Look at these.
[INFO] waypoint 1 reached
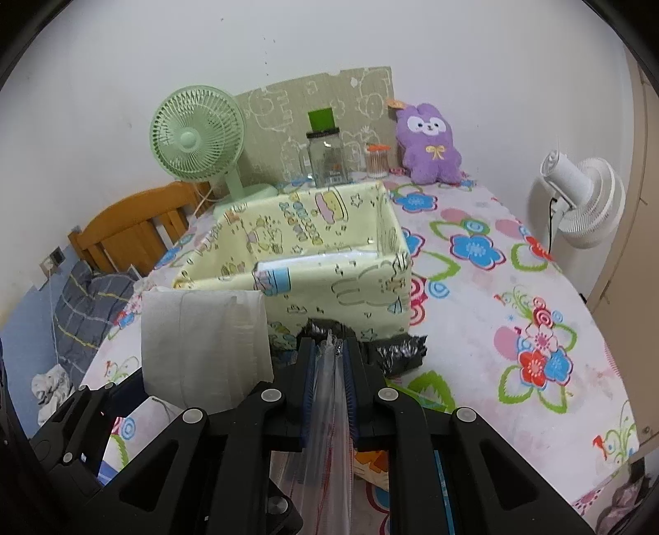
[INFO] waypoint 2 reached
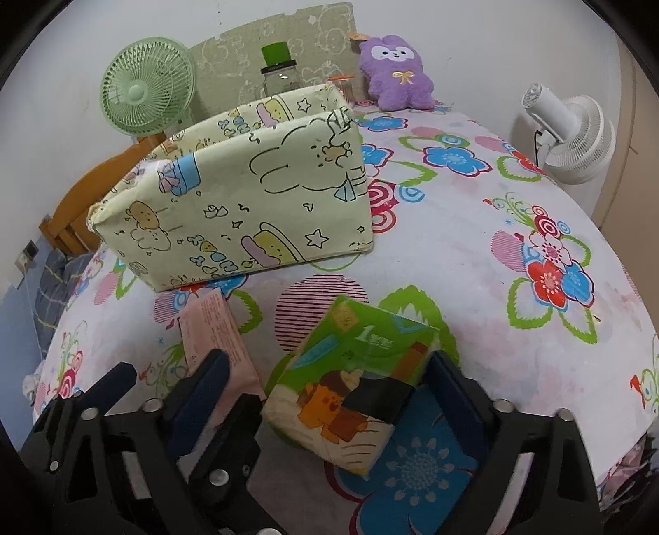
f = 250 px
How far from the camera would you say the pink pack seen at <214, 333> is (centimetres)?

14.5 cm.

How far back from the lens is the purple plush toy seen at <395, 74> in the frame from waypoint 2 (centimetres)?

35.6 cm.

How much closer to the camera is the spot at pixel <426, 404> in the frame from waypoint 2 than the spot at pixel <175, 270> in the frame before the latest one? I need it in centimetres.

31.2 cm.

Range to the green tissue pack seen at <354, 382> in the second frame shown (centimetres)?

9.5 cm.

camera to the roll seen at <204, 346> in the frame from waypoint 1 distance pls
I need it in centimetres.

9.8 cm.

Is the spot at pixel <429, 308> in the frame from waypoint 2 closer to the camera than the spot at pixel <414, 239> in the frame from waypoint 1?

Yes.

